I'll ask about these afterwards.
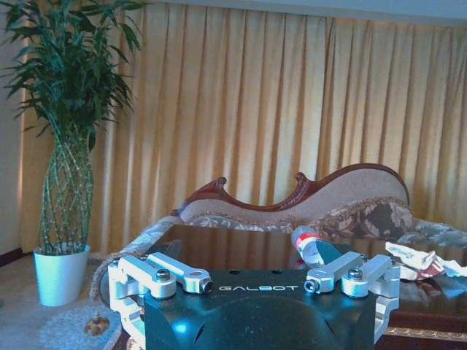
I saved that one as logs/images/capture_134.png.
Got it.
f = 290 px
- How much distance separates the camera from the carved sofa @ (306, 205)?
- 6.7 feet
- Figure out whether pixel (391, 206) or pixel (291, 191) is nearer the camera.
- pixel (391, 206)
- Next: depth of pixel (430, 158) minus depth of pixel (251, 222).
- 2.3 feet
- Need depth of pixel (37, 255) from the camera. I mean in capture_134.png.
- 5.8 feet
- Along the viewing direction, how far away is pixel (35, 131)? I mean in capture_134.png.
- 8.2 feet
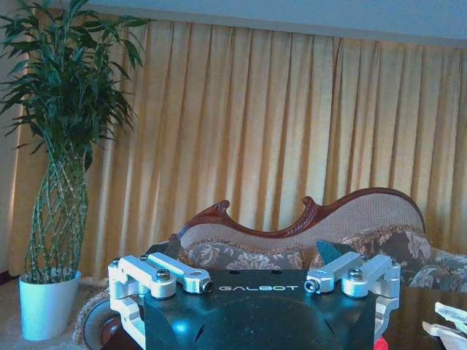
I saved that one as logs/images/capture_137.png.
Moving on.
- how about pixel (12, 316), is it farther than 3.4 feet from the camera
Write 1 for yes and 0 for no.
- 1
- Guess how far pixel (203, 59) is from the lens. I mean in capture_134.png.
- 8.3 feet
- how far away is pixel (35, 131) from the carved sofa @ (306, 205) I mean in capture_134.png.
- 7.8 feet
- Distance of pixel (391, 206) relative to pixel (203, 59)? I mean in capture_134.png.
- 6.2 feet
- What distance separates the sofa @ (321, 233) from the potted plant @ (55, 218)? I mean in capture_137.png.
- 5.6 feet
